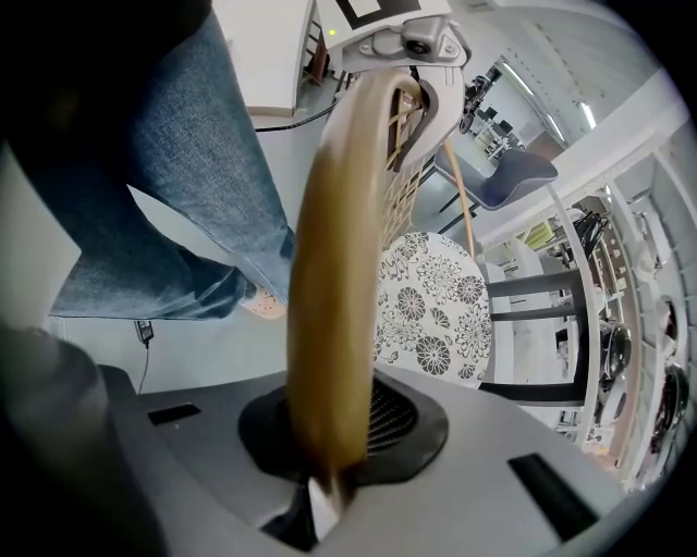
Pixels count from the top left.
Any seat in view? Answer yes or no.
Yes

